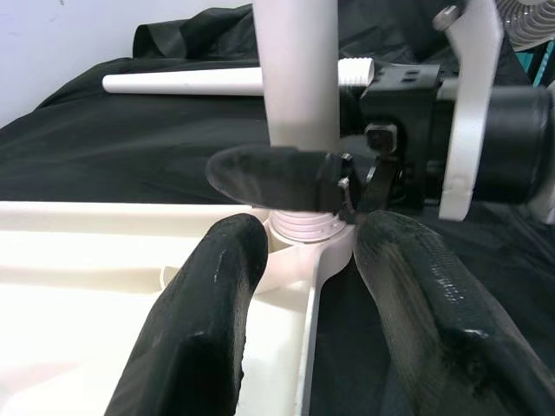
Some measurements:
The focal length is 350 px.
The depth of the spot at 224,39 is 727 millimetres.
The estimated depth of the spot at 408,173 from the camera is 147 millimetres.
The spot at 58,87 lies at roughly 612 millimetres from the camera.
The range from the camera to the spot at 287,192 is 148 millimetres.
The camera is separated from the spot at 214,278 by 66 millimetres.
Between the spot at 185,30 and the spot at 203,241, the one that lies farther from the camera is the spot at 185,30.
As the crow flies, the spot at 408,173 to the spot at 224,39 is 691 millimetres.
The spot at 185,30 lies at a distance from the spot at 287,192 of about 721 millimetres.
